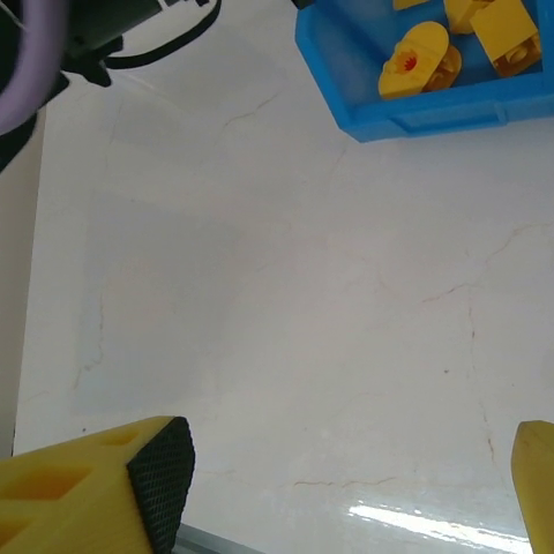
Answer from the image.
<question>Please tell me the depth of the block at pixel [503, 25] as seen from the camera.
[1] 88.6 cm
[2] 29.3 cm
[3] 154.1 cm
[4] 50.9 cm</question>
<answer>2</answer>
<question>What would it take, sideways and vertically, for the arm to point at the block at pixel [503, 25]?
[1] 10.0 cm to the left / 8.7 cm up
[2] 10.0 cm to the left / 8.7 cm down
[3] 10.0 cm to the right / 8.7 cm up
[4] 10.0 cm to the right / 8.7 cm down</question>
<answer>3</answer>
